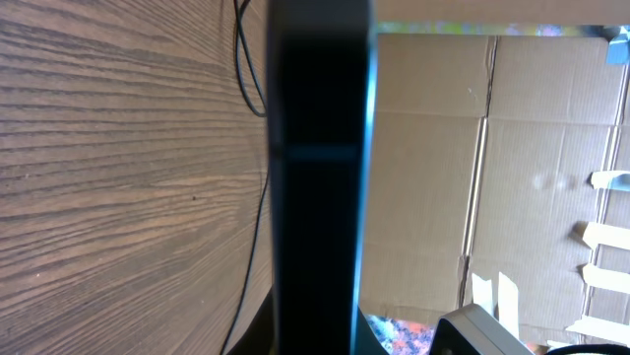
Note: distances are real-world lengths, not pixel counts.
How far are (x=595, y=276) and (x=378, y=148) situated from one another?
2.172 ft

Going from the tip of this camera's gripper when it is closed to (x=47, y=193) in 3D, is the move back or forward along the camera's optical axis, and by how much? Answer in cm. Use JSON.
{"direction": "forward", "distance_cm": 8.4}

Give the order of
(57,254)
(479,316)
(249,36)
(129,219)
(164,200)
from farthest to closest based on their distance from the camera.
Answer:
(249,36) > (164,200) > (129,219) > (57,254) > (479,316)

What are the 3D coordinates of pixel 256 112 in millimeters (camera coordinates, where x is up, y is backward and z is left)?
(92, -456, 85)

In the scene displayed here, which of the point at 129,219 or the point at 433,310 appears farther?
the point at 433,310

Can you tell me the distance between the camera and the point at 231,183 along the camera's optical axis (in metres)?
0.403

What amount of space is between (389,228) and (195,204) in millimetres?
709

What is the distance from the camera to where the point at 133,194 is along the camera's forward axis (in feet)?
0.796

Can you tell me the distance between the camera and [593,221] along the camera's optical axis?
82.8cm

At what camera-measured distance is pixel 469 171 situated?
0.880 m

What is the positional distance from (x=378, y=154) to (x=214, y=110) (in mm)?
649

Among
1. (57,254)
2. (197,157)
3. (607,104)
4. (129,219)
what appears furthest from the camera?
(607,104)

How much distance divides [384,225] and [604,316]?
616 mm

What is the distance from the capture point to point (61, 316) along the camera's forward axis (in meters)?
0.194

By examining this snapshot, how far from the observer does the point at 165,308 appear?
0.963 ft

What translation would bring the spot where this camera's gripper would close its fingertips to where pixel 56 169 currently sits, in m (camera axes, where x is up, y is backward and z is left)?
(0.039, -0.087, 0.149)

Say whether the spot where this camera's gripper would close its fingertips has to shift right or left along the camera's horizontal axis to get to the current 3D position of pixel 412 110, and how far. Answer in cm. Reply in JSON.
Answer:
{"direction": "right", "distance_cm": 27.3}

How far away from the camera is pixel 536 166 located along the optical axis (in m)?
0.844

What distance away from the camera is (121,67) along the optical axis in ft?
0.724

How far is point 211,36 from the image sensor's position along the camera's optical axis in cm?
32.6

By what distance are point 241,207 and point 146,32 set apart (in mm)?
252

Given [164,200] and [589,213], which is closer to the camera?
[164,200]

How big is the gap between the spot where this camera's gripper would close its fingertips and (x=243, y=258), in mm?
388

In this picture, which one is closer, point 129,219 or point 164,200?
point 129,219

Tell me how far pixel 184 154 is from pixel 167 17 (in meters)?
0.117

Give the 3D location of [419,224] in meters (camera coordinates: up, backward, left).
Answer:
(-0.134, -0.920, -0.299)

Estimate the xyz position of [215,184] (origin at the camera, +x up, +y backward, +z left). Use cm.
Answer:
(-0.8, -36.2, 11.4)
